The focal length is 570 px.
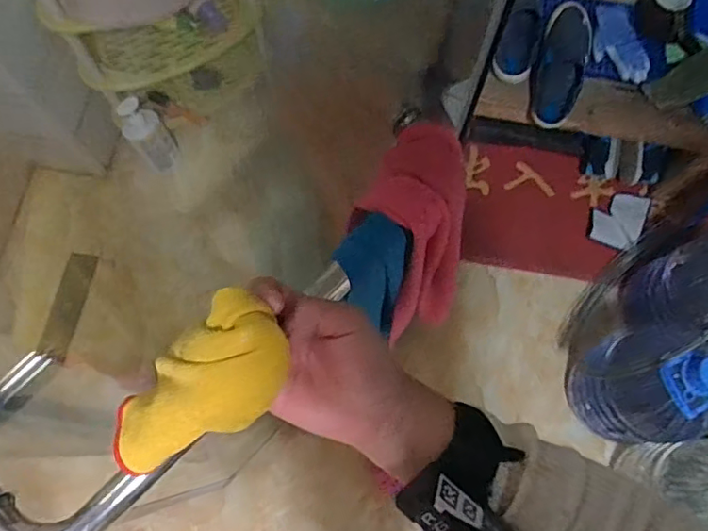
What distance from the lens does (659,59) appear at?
1284 mm

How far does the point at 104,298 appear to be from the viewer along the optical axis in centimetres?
148.0

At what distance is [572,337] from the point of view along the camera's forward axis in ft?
4.730

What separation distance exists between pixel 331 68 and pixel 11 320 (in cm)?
106.1

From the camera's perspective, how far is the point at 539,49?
1.255m

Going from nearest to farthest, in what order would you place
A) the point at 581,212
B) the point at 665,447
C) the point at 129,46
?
the point at 665,447 < the point at 129,46 < the point at 581,212

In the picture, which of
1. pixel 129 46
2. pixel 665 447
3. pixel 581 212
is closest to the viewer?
pixel 665 447

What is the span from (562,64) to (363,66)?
0.500 m

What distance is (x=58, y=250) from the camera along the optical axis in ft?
5.005

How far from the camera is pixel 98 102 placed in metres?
1.448

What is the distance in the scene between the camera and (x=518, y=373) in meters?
1.443

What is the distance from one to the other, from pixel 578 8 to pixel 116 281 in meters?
1.298

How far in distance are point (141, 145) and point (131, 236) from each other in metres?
0.260

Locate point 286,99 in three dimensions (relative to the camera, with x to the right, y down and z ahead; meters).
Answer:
(-0.190, -0.465, 1.605)

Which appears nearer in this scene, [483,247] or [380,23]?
[380,23]

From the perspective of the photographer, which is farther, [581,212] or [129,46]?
[581,212]

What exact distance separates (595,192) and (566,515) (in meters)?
1.418

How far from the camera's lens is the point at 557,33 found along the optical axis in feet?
4.080

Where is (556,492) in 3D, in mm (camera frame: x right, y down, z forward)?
(125, 140, 343)

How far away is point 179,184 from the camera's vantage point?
1.607m

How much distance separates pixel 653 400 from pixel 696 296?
37.2 cm

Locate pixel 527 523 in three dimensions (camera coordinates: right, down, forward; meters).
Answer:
(0.107, 0.160, 0.344)

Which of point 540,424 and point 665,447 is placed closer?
point 665,447
